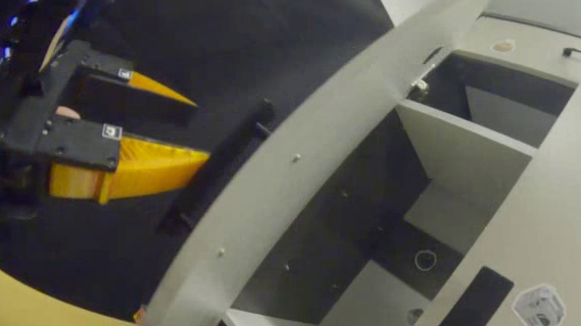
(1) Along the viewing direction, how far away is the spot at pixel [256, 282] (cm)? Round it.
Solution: 47
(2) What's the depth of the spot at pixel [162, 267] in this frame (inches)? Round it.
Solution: 25
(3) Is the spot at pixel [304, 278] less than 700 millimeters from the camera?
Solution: Yes
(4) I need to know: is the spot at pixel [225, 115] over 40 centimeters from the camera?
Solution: Yes
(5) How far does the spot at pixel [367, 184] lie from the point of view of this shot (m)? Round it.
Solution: 0.54
